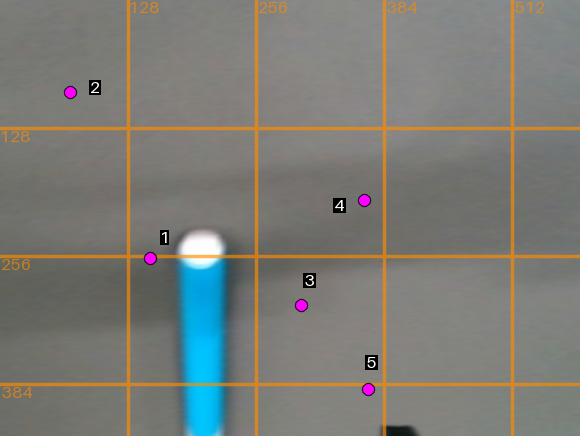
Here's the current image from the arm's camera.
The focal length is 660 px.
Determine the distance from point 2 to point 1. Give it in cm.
6.6 centimetres
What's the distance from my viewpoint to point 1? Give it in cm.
23.0 centimetres
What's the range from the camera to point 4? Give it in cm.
22.2 centimetres
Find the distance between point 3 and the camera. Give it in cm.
24.6 centimetres
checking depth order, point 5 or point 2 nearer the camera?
point 2
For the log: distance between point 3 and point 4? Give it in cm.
4.9 centimetres
